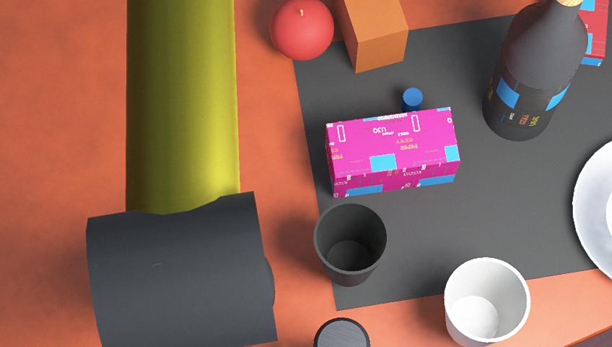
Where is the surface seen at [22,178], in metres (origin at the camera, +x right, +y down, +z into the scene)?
(-0.305, 0.005, 1.321)

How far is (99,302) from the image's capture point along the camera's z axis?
2.195ft

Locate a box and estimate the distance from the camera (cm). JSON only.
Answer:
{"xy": [391, 152], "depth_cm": 125.2}

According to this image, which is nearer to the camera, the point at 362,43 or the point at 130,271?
the point at 130,271

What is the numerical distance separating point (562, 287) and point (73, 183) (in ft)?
1.738

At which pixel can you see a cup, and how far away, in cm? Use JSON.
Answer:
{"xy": [351, 241], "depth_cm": 129.2}

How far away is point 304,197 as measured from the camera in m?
1.314

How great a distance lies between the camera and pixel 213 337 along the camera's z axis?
68.5cm

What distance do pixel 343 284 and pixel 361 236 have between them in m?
0.053

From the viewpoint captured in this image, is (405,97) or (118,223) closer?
(118,223)

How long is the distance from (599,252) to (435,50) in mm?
285

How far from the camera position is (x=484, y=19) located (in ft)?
4.516

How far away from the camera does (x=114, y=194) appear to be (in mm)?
1315

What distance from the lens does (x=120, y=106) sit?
1347mm

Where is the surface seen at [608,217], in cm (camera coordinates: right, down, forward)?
(32.0, 4.6, 130.0)

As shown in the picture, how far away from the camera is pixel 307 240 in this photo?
1299mm

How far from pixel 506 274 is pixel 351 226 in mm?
167

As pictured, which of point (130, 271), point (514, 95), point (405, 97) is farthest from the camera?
point (405, 97)

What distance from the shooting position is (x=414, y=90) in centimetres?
131.6
